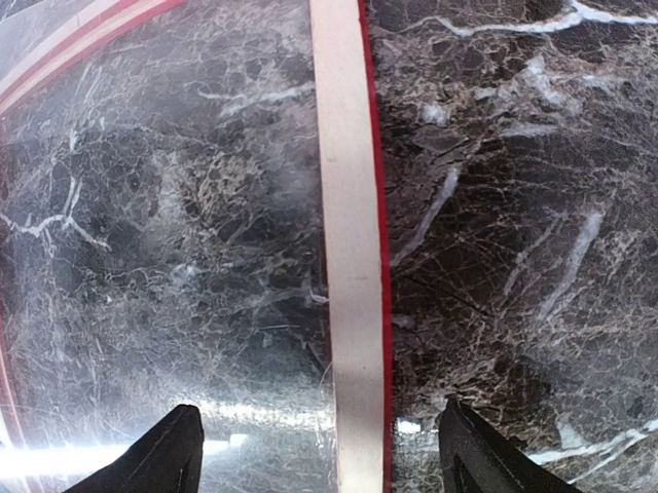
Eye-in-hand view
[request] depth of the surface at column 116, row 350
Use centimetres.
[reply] The camera is 16 centimetres from the surface at column 116, row 350.
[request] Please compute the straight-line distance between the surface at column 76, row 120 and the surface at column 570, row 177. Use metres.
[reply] I get 0.25 metres.
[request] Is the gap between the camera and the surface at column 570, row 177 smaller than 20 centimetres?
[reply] Yep
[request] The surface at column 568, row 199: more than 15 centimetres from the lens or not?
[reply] Nope
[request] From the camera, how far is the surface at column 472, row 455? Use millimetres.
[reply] Depth: 71 millimetres.
